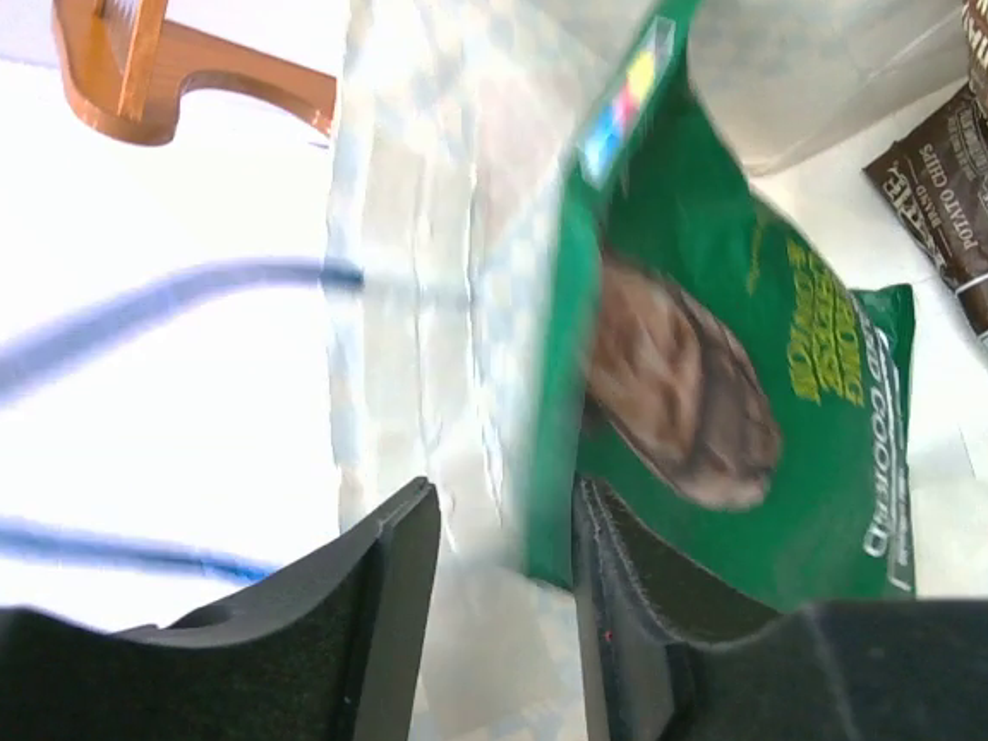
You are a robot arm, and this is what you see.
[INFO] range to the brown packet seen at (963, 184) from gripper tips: 26.6 centimetres
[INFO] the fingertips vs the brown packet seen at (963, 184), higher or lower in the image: lower
